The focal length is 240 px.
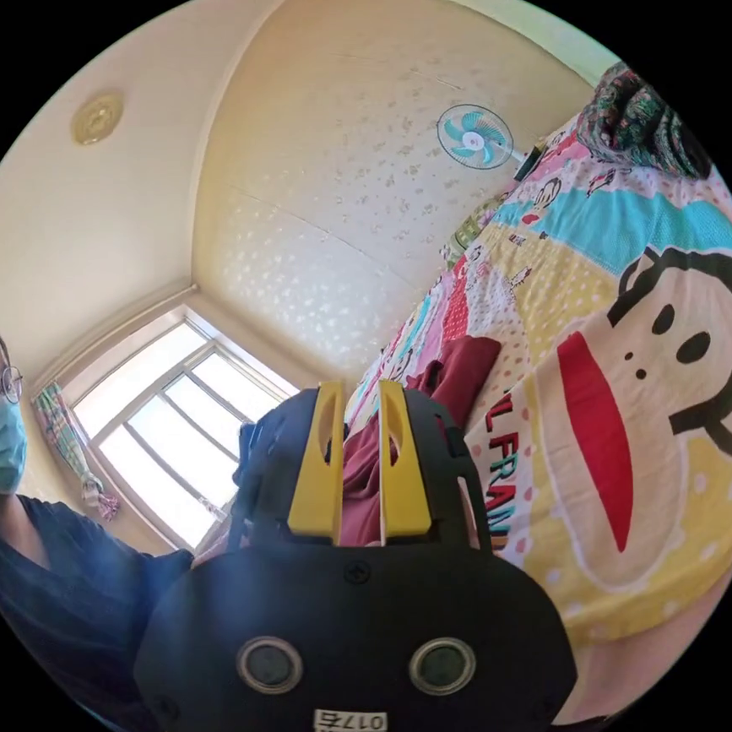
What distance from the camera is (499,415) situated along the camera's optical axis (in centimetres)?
18.7

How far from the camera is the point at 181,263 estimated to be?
8.013ft

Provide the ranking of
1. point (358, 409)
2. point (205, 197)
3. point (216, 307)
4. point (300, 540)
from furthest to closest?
point (216, 307)
point (205, 197)
point (358, 409)
point (300, 540)

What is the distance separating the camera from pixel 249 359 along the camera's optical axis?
2.638 metres

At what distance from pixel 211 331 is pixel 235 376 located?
0.733 m

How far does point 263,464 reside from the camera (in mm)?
71

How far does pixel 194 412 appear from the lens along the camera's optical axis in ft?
6.933

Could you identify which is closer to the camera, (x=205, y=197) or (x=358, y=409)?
(x=358, y=409)

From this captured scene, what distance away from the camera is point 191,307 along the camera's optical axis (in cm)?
262.0

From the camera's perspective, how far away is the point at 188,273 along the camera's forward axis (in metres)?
2.660

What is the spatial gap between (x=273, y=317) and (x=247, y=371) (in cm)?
72.2

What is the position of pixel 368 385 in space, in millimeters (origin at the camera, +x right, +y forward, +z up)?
(18, 1671, -137)

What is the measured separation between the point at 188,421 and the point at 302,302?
1.745 meters

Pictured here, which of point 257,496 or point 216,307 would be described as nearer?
point 257,496

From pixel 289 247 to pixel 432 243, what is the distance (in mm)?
1320

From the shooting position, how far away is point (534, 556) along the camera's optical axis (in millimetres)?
82

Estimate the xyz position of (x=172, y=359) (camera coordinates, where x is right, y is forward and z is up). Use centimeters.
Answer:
(-240.8, 236.7, 13.8)

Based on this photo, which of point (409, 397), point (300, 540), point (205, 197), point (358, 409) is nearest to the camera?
point (300, 540)

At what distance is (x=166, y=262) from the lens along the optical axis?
2.200 metres

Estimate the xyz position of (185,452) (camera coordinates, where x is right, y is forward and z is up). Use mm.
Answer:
(-1784, 1814, -812)

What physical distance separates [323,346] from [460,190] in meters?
1.961

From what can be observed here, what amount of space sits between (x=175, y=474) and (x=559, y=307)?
2.691 meters
